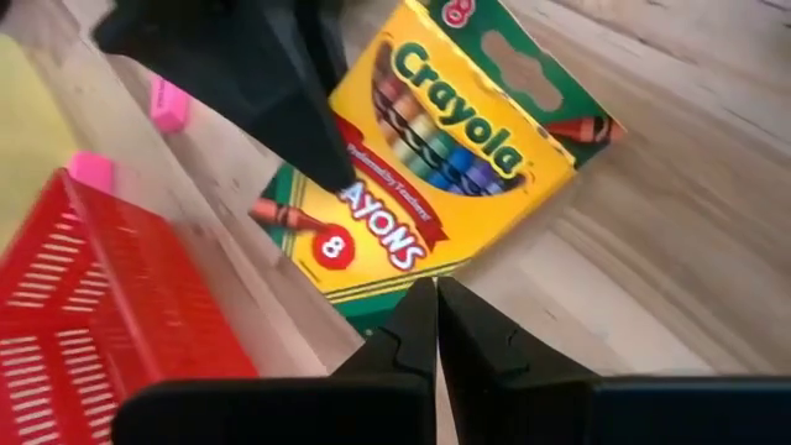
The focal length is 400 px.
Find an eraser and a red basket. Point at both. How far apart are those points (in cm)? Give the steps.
Eraser: at (168, 111), depth ≈ 24.6 cm
Red basket: at (114, 326), depth ≈ 24.6 cm
Gap across the image ≈ 13.7 cm
Depth gap = 24.6 - 24.6 = 0.0 cm
Distance = sqrt(gap across the image^2 + depth gap^2) = sqrt(13.7^2 + 0.0^2) = 13.7 cm
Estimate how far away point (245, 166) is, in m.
0.223
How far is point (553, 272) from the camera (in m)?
0.142
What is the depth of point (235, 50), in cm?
12.2
